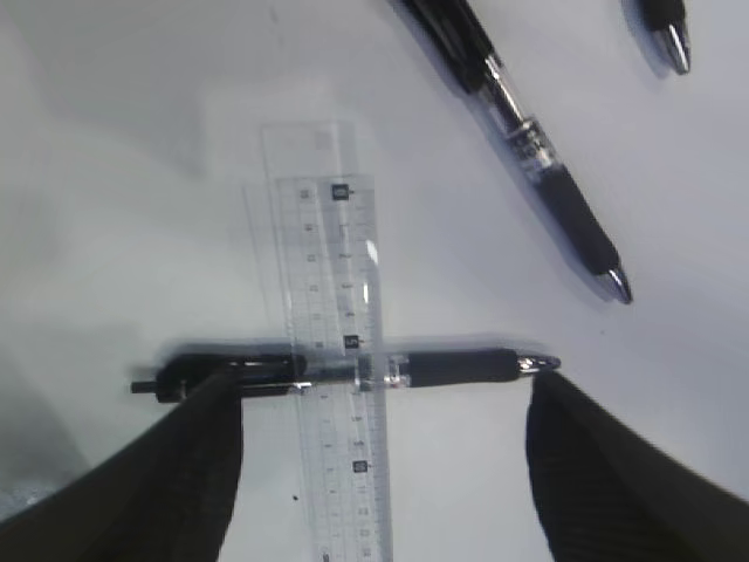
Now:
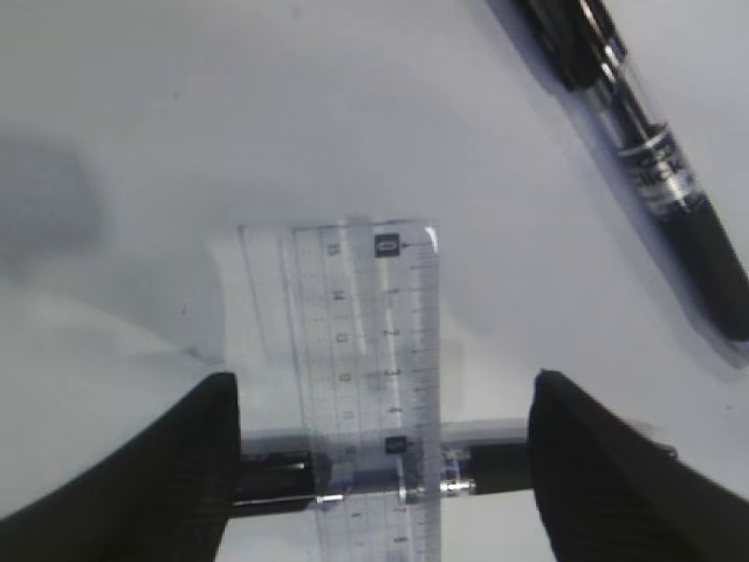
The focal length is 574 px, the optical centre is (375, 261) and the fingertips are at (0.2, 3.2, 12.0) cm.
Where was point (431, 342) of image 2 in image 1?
[372, 264]
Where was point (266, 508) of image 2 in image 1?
[260, 392]
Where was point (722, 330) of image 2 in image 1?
[588, 268]
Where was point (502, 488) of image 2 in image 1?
[431, 384]
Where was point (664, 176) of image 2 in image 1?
[532, 152]
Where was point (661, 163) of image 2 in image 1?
[530, 143]
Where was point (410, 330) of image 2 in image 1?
[357, 254]
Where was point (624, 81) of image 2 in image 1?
[500, 84]
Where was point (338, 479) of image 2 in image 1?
[311, 372]
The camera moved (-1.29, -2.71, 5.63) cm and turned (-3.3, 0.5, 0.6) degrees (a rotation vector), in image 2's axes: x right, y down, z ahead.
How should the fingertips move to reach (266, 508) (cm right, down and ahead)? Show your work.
Match in image 1: (260, 392)
Lens distortion: small
Without the rotation = (260, 392) rotated by (3.3, -0.5, -0.6) degrees = (257, 359)
Shift in y = 359 − 508 = -149 px
Pixels from centre = 359 − 261 = 98 px
Depth = (focal length × move down − pixels from centre × move ahead) / shift = (574 × (-2.71) − 98 × 5.63) / (-149) = (-1555.54 − 551.74) / (-149) = -2107.28 / (-149) = 14.1 cm
Right of the camera = (x − centre x) × depth / focal length = (266 − 375) × 14.1 / 574 = -2.7 cm
Down from the camera = (y − centre y) × depth / focal length = (508 − 261) × 14.1 / 574 = 6.1 cm
Offset = (right, down, depth) − fingertips = (-2.7, 6.1, 14.1) − (0.2, 3.2, 12.0) = (-2.9, 2.9, 2.1) cm
Between the fingers? no
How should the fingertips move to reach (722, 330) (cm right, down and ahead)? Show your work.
Match in image 1: (588, 268)
Lens distortion: small
Without the rotation = (588, 268) rotated by (3.3, -0.5, -0.6) degrees = (582, 233)
Shift in x = 582 − 722 = -140 px
Pixels from centre = 582 − 375 = 207 px
Depth = (focal length × move right − pixels from centre × move ahead) / shift = (574 × (-1.29) − 207 × 5.63) / (-140) = (-740.46 − 1165.41) / (-140) = -1905.87 / (-140) = 13.6 cm
Right of the camera = (x − centre x) × depth / focal length = (722 − 375) × 13.6 / 574 = 8.2 cm
Down from the camera = (y − centre y) × depth / focal length = (330 − 261) × 13.6 / 574 = 1.6 cm
Offset = (right, down, depth) − fingertips = (8.2, 1.6, 13.6) − (0.2, 3.2, 12.0) = (8.0, -1.6, 1.6) cm
Between the fingers? no
